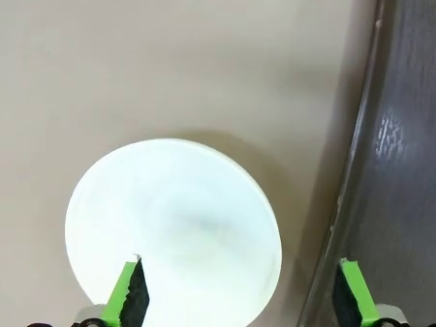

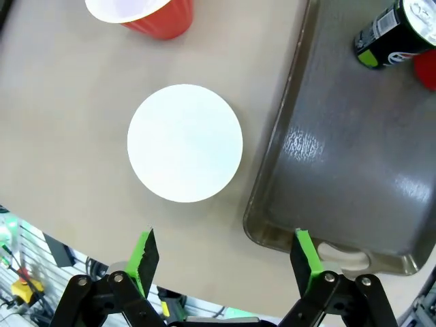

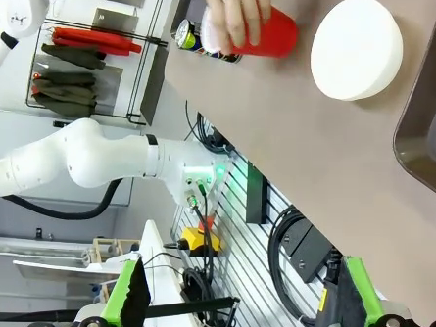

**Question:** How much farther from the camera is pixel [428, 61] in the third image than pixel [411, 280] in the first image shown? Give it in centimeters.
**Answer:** 7.1

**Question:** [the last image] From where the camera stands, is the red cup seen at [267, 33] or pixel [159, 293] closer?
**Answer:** red cup seen at [267, 33]

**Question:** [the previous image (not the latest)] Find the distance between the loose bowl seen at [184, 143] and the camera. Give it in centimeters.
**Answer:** 22.7

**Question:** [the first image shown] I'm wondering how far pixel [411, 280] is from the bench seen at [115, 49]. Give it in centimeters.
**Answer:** 24.1

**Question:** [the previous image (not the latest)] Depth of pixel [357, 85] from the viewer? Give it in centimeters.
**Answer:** 24.4

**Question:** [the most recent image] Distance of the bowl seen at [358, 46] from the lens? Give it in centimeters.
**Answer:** 32.1

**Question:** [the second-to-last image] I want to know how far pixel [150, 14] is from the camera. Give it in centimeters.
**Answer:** 15.4

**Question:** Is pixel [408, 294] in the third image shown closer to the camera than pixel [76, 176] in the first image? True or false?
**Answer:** False.

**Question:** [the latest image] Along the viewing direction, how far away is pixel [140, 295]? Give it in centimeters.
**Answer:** 11.9

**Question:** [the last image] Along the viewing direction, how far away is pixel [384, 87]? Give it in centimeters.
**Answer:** 31.3

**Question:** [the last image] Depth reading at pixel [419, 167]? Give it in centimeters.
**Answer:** 28.0

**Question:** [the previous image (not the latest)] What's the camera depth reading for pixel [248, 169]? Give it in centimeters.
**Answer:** 27.7

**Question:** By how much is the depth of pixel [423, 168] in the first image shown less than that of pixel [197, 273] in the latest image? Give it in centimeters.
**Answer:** 71.7

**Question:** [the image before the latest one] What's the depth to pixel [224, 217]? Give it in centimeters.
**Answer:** 29.0

